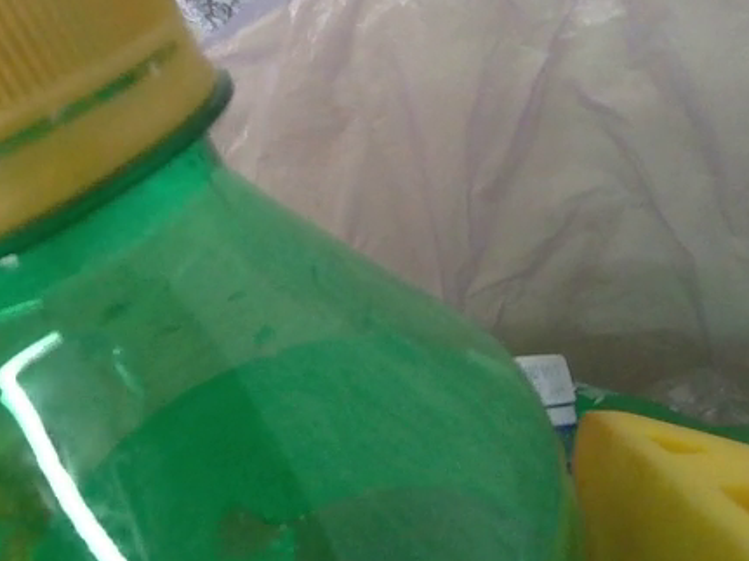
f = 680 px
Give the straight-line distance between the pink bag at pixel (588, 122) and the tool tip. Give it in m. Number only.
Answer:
0.153
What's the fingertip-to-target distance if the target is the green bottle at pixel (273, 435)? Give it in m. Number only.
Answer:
0.034
